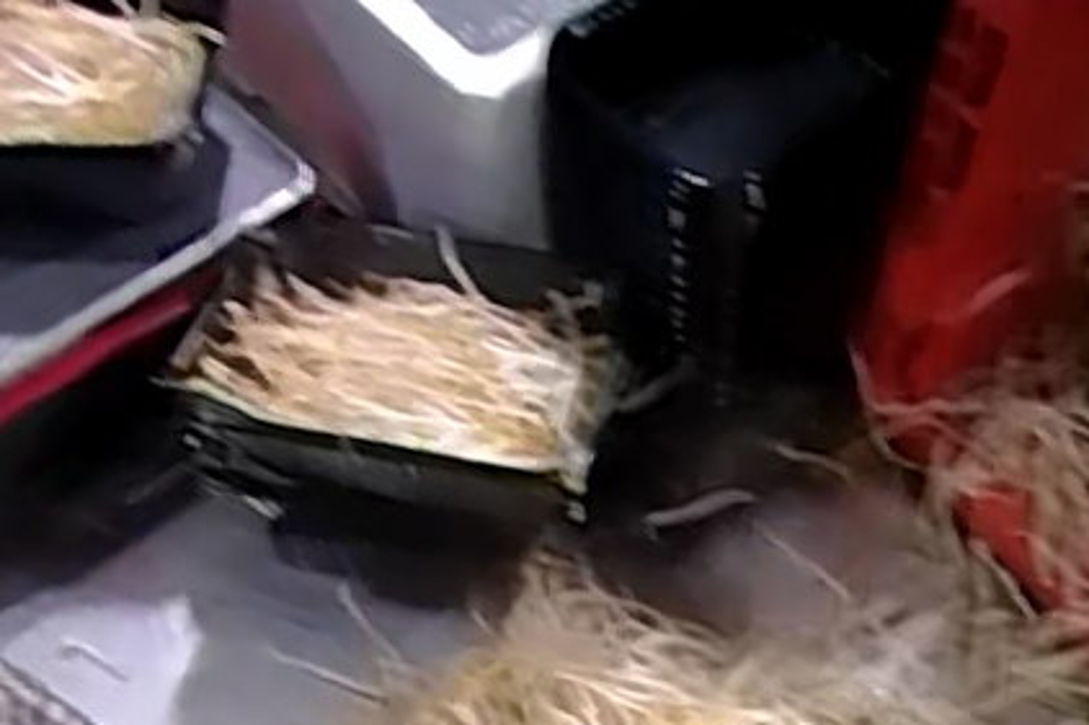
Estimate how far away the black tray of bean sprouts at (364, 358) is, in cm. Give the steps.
Edge pixels: (185, 335), (610, 395)
Physical size ~ 19.3 cm
Size in pixels = sqrt((610 - 185)**2 + (395 - 335)**2) = 429 px
Focal length ~ 1530 px
Depth = focal length * physical size / size in pixels = 1530 * 19.3 / 429 = 68.8 cm
